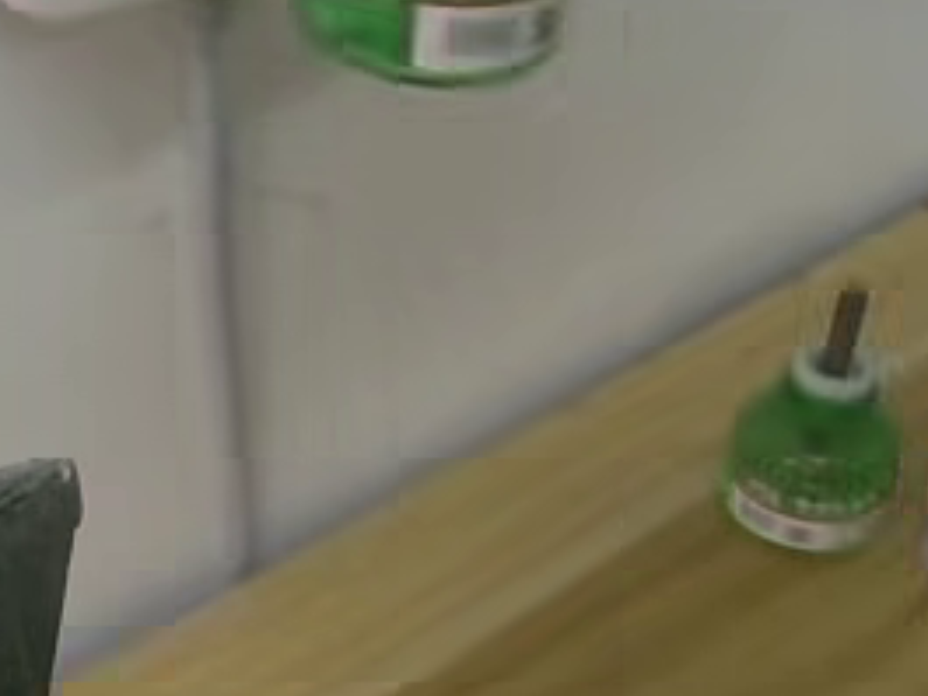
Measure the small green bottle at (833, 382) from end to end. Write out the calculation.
Physical span ≈ 6.9 cm
Edge pixels: (791, 551), (857, 290)
Span in pixels = √((857 - 791)² + (551 - 290)²) = 269 px
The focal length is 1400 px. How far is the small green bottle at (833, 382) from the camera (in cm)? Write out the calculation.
Distance from the camera = focal length · physical span / span in pixels = 1400 · 6.9 / 269 = 35.9 cm
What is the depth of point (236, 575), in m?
0.368
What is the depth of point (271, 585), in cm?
35.5
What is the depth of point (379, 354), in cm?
37.6
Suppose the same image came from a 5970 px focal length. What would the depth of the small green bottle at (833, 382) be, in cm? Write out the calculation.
Distance from the camera = focal length · physical span / span in pixels = 5970 · 6.9 / 269 = 153.1 cm
